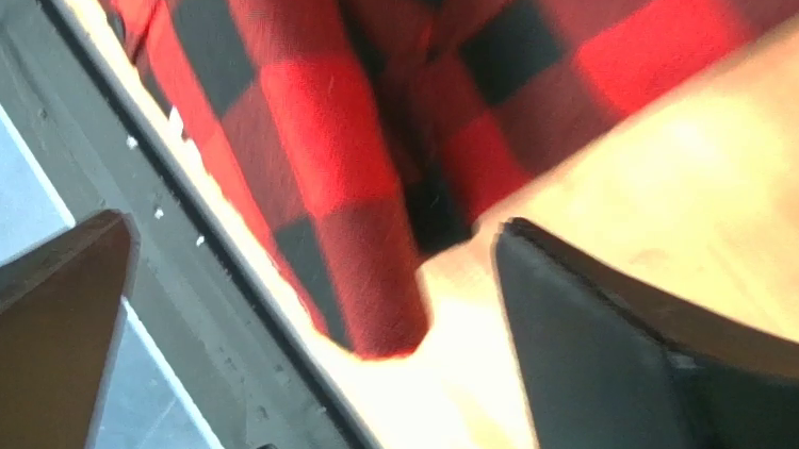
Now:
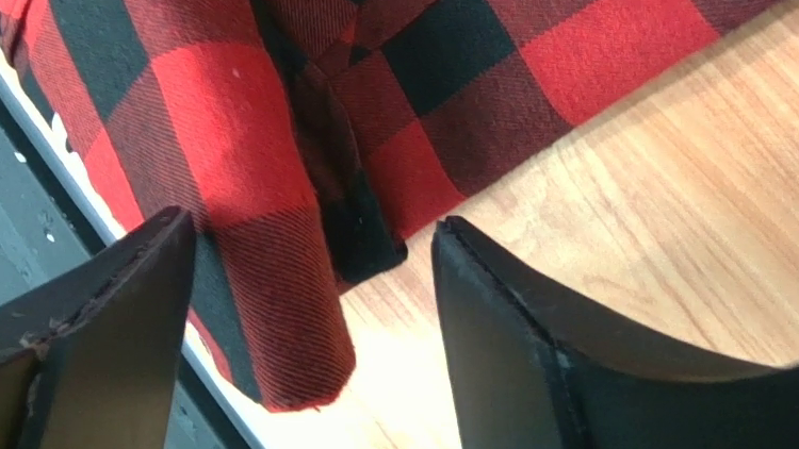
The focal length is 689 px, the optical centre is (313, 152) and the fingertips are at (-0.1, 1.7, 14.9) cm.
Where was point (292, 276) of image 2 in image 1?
[379, 252]
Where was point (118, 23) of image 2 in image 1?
[232, 40]
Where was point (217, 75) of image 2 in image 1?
[315, 85]
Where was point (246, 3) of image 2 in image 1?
[339, 24]
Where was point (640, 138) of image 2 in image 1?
[690, 125]
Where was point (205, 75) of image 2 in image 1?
[304, 85]
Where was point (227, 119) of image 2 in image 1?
[323, 122]
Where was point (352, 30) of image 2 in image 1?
[428, 34]
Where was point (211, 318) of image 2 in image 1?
[311, 284]
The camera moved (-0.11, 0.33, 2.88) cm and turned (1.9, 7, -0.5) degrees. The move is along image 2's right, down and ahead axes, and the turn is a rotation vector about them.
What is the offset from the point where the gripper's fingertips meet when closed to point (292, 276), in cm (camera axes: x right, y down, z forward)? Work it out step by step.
In image 1: (379, 252)
Lens distortion: small
Without the rotation = (379, 252) rotated by (-1.9, -7, 0.5) degrees = (294, 275)
Shift in x = 294 - 292 = 2 px, too small to triangulate
Depth by eye: about 14.8 cm
Right of the camera = (x - centre x) * depth / focal length = (292 - 313) * 14.8 / 689 = -0.5 cm
Down from the camera = (y - centre y) * depth / focal length = (276 - 152) * 14.8 / 689 = 2.7 cm
Offset = (right, down, depth) - fingertips = (-0.5, 2.7, 14.8) - (-0.1, 1.7, 14.9) = (-0.4, 1.0, -0.1) cm
Would the fingertips close on that exact spot? yes
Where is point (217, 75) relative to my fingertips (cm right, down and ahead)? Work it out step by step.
In image 1: (315, 85)
Lens distortion: small, but there's too little parallax to triangulate reliably
Depth by eye: about 15.2 cm
Right of the camera = (x - centre x) * depth / focal length = (217 - 313) * 15.2 / 689 = -2.1 cm
Down from the camera = (y - centre y) * depth / focal length = (75 - 152) * 15.2 / 689 = -1.7 cm
Offset = (right, down, depth) - fingertips = (-2.1, -1.7, 15.2) - (-0.1, 1.7, 14.9) = (-2.0, -3.4, 0.3) cm
Would the fingertips close on that exact spot? no
